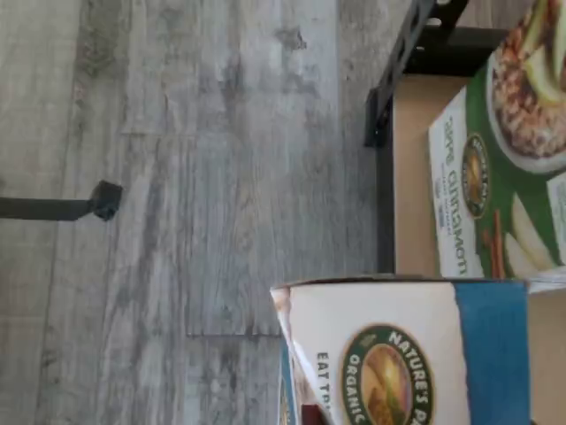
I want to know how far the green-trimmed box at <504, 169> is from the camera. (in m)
0.276

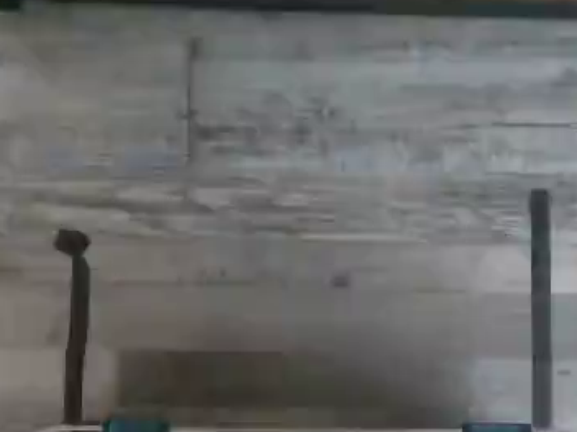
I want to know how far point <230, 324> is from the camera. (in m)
0.977

